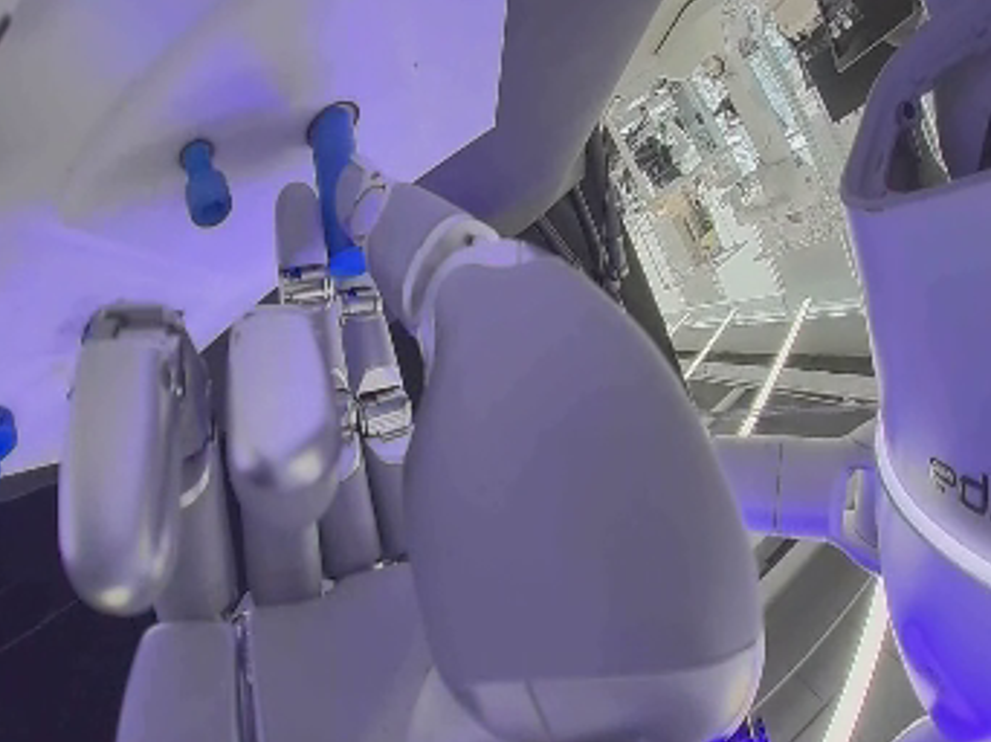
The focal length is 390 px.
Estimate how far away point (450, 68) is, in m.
0.16
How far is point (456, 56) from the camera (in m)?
0.16
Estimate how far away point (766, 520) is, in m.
0.32
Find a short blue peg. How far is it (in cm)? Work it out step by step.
Pixel: (204, 181)
Edge pixels: (199, 137), (212, 226)
Size in pixels = √((212 − 199)² + (226 − 137)²) = 90 px
Physical size ≈ 2.4 cm
Distance = focal length × physical size / size in pixels = 390 × 2.4 / 90 = 10.4 cm
